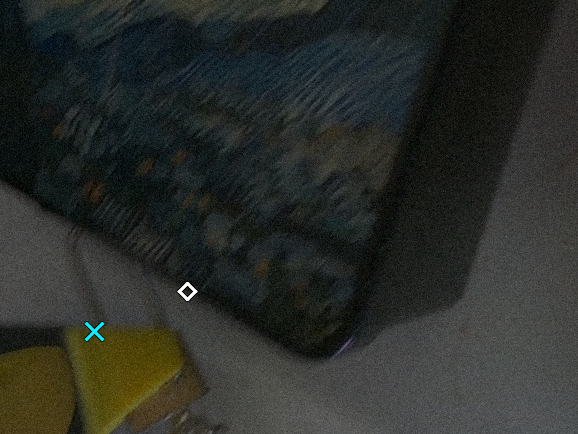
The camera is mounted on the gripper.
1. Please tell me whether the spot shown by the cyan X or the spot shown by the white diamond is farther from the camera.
the spot shown by the cyan X
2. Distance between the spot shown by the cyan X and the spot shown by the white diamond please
about 5.6 cm
